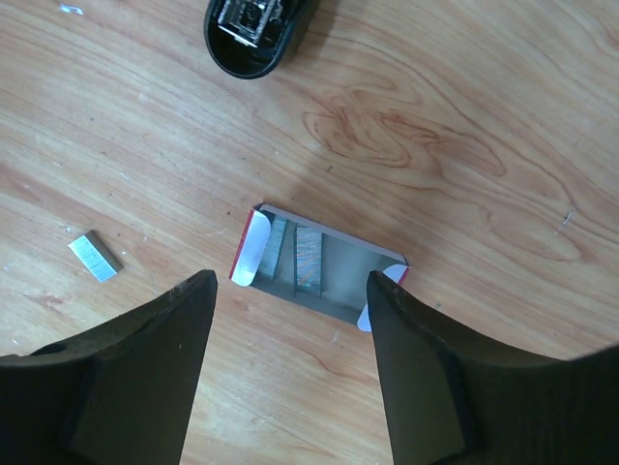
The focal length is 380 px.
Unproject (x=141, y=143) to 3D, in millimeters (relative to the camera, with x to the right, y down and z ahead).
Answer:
(-72, -37, 163)

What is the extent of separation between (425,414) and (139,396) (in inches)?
2.46

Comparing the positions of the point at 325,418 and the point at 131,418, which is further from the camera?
the point at 325,418

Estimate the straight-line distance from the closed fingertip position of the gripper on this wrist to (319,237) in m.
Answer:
0.028

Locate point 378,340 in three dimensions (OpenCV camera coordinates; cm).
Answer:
(2.5, 3.8, 13.0)

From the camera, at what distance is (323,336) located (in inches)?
7.61

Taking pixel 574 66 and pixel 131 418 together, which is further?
pixel 574 66

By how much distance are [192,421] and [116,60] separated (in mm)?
205

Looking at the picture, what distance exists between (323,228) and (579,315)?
4.88 inches

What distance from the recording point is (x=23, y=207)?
18.5 centimetres

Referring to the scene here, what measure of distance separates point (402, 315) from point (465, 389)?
38mm

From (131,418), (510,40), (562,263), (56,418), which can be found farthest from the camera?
(562,263)

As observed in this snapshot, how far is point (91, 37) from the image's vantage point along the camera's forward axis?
148 mm

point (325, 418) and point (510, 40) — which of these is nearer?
point (510, 40)

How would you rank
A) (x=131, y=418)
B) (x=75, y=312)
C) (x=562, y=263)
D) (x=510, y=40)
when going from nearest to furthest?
(x=131, y=418)
(x=510, y=40)
(x=562, y=263)
(x=75, y=312)

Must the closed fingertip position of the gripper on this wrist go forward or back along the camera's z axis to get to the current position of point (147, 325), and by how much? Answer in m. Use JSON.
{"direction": "back", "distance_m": 0.059}

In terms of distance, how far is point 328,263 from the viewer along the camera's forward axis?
17.3 cm

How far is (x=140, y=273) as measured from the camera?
192 mm

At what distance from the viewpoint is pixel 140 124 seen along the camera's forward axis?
0.523 ft

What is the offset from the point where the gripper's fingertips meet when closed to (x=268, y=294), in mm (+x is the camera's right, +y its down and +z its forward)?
(-13, 12, 38)

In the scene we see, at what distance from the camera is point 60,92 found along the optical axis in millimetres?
158

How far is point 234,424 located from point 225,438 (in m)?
0.015

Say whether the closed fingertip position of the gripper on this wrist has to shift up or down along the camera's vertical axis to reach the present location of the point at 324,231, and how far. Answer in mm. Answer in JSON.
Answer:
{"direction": "up", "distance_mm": 19}

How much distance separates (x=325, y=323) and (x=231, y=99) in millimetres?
114

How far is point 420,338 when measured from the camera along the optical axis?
0.084m

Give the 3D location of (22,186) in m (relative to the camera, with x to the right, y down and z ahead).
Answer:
(-0.137, -0.021, 0.180)

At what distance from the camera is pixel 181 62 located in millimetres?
147
